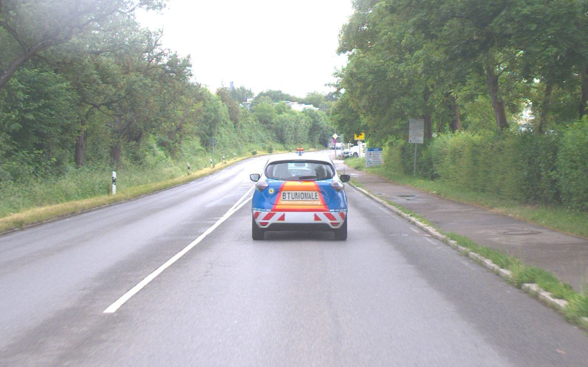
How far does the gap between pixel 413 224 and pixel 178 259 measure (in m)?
10.3

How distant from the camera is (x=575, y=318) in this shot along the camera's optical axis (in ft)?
38.9

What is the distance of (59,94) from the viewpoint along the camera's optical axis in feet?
163

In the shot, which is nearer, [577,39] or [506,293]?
[506,293]

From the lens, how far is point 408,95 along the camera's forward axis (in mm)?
65865

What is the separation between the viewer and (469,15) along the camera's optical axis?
3460 cm

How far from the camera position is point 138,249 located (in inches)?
801

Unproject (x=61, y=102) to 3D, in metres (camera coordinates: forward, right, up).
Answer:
(49.78, -8.97, 3.09)

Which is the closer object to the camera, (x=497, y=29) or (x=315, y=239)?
(x=315, y=239)

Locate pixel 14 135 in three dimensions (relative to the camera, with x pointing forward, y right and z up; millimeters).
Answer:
(44635, -9629, 1661)

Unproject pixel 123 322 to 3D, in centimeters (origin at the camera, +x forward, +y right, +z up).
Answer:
(1141, -150, -122)

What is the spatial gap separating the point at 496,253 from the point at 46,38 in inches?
1061

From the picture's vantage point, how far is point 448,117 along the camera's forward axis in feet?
225

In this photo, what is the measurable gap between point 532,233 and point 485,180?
22.8m

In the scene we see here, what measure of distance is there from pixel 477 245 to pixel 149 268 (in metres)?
5.87

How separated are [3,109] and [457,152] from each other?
20155 millimetres

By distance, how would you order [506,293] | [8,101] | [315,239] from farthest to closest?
1. [8,101]
2. [315,239]
3. [506,293]

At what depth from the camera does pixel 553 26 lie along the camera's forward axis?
1202 inches

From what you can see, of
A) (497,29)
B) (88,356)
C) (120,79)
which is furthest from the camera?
(120,79)

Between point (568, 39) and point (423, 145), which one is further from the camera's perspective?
point (423, 145)

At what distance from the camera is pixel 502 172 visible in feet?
139

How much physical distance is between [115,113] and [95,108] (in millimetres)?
5706

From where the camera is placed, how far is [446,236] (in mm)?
23739
